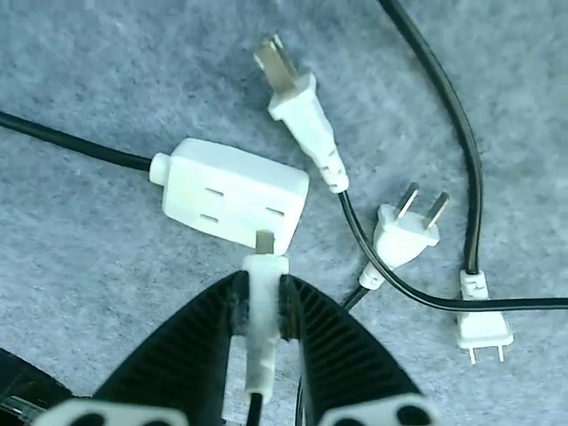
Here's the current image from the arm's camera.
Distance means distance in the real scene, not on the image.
How far would I have to move to get from the point at x=169, y=334 to the point at x=289, y=126 in a straight line? Roughly 2.7 in
I'd like to know how much farther the point at x=216, y=280 is than the point at x=19, y=107 from where the camera is. Roughly 1.7 in
Work out whether the point at x=289, y=126 or the point at x=484, y=405 is the more distant one. The point at x=484, y=405
